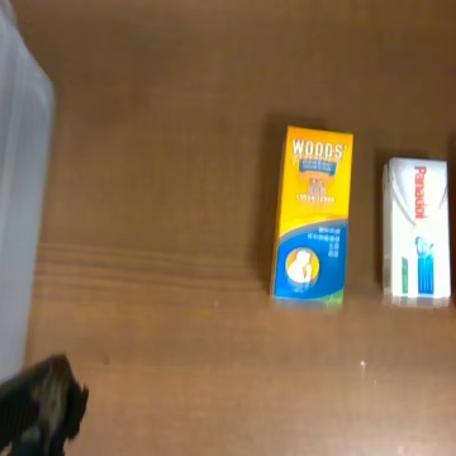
Q1. With the camera held level facing south, which way from centre lies the white Panadol box at (414, 179), west or east?
A1. west

Q2. Suppose someone pokes the white Panadol box at (414, 179) so it slides right in the picture; does it go toward the centre or away from the centre of the frame?
A2. away from the centre

